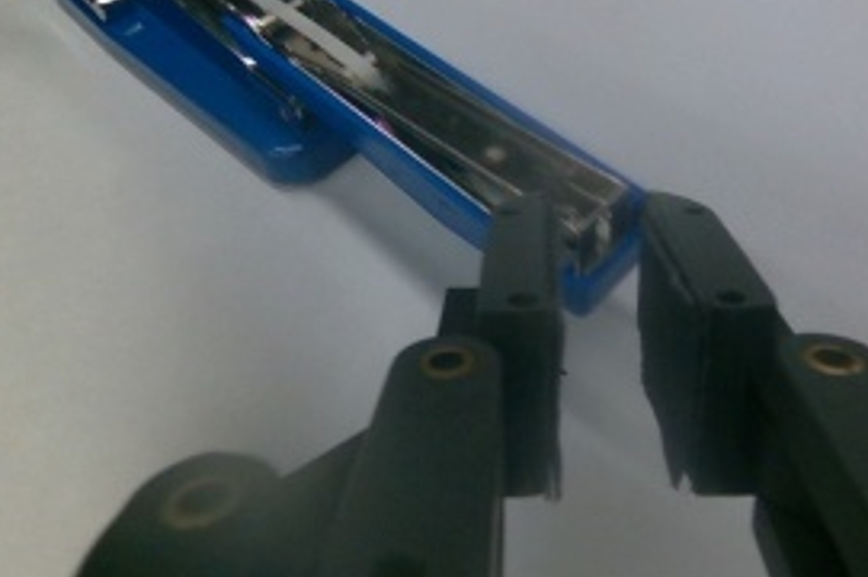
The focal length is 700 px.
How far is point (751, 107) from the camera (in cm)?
18.6
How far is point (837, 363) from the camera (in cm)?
7.1
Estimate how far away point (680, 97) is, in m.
0.189
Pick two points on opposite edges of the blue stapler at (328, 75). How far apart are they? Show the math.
Physical size ≈ 4.8 cm
Endpoints: (262, 175), (371, 13)
Apparent size = √((371 − 262)² + (175 − 13)²) = 195 px
